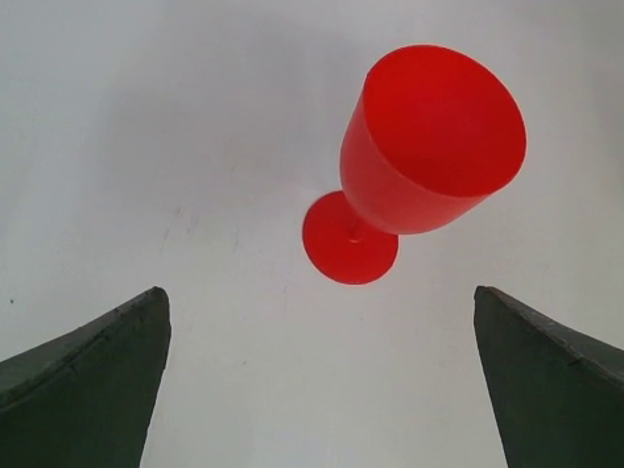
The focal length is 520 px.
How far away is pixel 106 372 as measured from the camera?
0.351ft

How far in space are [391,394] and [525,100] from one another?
0.977ft

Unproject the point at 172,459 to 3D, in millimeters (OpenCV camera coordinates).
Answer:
(-87, 141, 321)

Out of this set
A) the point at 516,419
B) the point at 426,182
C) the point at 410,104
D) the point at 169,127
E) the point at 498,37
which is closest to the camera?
the point at 516,419

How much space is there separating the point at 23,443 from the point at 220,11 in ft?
1.383

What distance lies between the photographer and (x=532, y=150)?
0.453m

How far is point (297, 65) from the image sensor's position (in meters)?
0.433

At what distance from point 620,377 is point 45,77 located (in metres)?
0.419

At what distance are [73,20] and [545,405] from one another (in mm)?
436

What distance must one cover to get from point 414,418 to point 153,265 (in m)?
0.211

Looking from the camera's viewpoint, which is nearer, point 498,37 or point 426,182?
point 426,182

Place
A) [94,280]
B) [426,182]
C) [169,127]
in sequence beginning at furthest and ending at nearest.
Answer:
[169,127], [94,280], [426,182]

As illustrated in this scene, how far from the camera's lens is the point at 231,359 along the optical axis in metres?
0.347

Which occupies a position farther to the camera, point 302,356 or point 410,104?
point 302,356

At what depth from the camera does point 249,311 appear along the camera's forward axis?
1.179 ft

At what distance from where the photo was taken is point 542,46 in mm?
497

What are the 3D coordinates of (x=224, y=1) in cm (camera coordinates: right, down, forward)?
(-7.4, -19.8, 44.1)

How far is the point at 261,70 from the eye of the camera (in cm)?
42.5

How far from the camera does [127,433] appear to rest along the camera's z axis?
0.387ft

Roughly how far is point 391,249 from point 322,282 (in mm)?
60

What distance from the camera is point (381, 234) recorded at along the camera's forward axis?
0.395m

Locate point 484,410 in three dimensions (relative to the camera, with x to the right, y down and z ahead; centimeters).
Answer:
(12.6, 12.9, 36.8)
